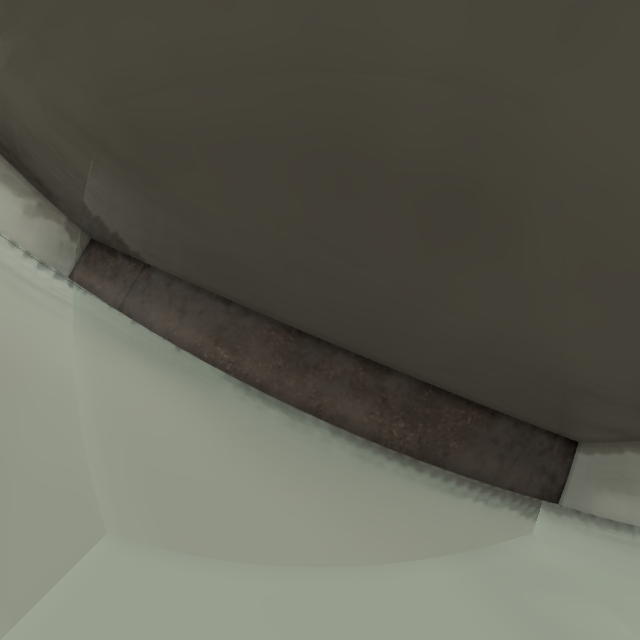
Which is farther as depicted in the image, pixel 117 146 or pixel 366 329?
pixel 366 329

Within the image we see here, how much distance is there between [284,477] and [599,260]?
211 millimetres

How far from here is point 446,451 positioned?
586mm

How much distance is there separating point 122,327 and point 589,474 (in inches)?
34.34

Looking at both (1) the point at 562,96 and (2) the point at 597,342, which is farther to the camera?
(2) the point at 597,342

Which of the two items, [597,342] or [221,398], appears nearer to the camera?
[221,398]

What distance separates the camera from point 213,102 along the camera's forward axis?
0.553 ft

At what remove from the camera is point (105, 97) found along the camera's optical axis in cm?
18.5

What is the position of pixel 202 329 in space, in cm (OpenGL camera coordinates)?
(-28.2, -2.3, -72.1)

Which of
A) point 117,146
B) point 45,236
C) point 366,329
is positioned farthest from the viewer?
point 45,236

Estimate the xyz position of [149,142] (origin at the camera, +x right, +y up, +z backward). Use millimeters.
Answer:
(-163, 170, -237)

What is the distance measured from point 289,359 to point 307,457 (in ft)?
1.89

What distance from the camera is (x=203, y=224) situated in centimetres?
37.5

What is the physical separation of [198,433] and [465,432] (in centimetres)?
66.2

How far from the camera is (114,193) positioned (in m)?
0.40

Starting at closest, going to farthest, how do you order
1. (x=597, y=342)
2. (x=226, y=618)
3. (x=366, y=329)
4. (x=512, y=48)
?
(x=226, y=618), (x=512, y=48), (x=597, y=342), (x=366, y=329)

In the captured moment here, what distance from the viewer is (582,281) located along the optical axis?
0.17 m

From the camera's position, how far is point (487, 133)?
0.12 m

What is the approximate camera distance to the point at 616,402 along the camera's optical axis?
28.1 cm

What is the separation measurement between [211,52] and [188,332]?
0.67m

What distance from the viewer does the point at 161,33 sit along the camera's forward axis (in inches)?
4.58

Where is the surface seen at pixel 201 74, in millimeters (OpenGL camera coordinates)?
(-75, 155, -146)

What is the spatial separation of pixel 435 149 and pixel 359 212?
90 millimetres
